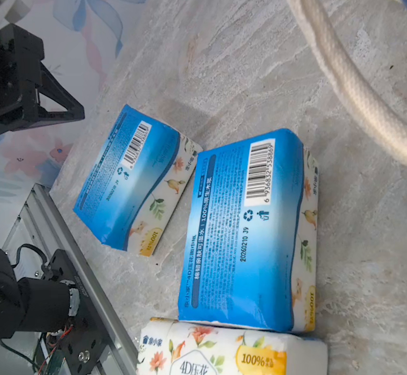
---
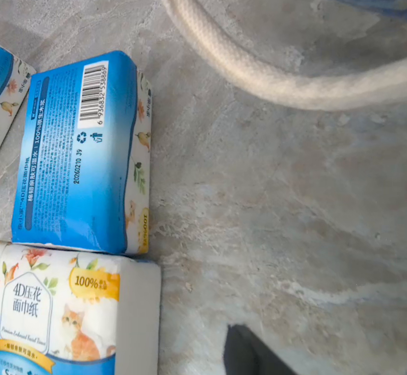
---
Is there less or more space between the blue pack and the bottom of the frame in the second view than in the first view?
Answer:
more
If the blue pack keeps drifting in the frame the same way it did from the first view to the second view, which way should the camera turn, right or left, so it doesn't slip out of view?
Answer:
left
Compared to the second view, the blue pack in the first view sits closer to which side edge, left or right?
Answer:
right
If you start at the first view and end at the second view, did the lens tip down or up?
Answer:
down
